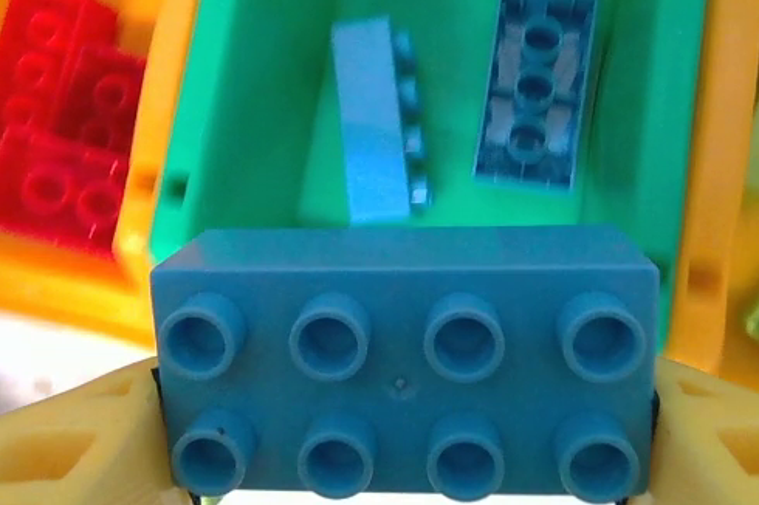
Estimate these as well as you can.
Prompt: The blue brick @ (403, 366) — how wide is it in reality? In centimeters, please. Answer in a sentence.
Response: To fit around the blue brick @ (403, 366), the fingers should spread 3.5 centimeters.

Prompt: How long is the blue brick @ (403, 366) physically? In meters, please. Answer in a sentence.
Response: The physical length of the blue brick @ (403, 366) comes to roughly 0.063 meters.

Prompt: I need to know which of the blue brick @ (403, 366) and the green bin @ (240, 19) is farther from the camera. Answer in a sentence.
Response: Of the blue brick @ (403, 366) and the green bin @ (240, 19), the more remote from the camera is the green bin.

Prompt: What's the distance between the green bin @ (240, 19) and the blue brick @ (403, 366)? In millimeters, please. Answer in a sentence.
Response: The segment joining the green bin @ (240, 19) and the blue brick @ (403, 366) has a length of 110 millimeters.

